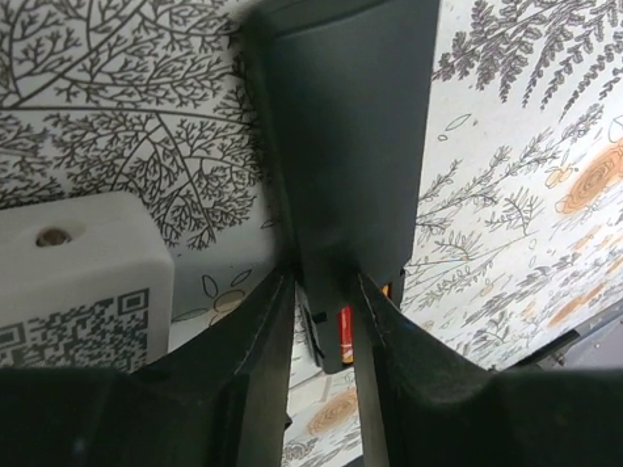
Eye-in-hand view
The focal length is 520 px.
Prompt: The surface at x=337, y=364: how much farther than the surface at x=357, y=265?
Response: 43 millimetres

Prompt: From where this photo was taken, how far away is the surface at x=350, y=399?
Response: 266 millimetres

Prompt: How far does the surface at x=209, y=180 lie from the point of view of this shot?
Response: 110 millimetres

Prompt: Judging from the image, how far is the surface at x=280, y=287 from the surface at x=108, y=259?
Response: 48 millimetres

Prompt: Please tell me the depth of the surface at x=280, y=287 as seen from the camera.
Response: 124 millimetres

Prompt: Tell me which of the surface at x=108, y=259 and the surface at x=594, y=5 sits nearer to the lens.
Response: the surface at x=108, y=259

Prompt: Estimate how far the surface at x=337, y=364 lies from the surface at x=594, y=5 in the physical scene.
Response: 141 millimetres

